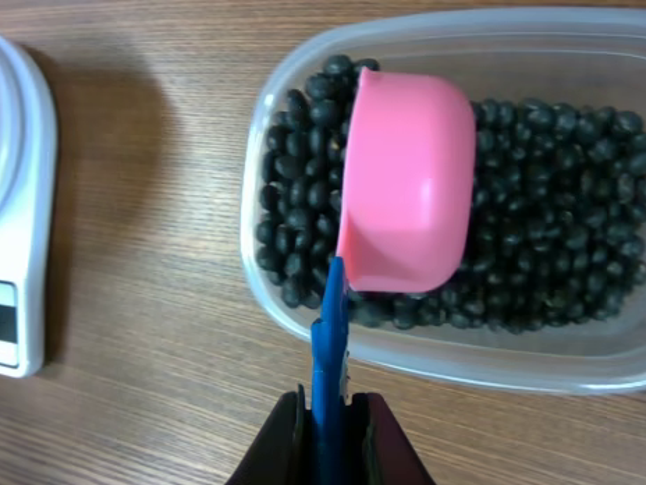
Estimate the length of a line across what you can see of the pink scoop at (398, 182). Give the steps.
Actual span ≈ 3.9 cm
Endpoints: (345, 178), (471, 189)
Span in pixels = √((471 - 345)² + (189 - 178)²) = 126 px
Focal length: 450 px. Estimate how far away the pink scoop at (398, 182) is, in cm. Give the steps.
Distance = focal length × actual span / span in pixels = 450 × 3.9 / 126 = 13.9 cm
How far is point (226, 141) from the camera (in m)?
0.257
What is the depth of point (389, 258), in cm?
13.9
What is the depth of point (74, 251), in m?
0.289
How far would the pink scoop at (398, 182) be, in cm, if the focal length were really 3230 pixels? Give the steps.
Distance = focal length × actual span / span in pixels = 3230 × 3.9 / 126 = 100.0 cm
